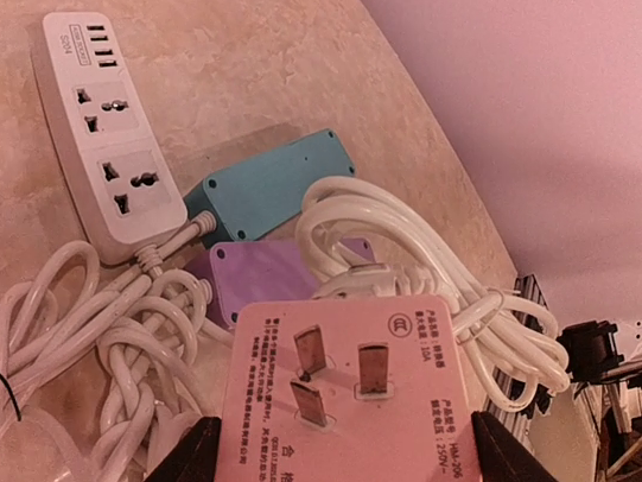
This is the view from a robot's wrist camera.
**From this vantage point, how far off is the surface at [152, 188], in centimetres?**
21.6 cm

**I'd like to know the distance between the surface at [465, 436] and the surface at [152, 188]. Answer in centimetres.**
19.5 cm

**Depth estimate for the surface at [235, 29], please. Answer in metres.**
0.362 m

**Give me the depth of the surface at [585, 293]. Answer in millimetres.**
714 mm

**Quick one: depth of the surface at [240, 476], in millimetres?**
82 mm

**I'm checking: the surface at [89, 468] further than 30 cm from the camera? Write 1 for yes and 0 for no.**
0

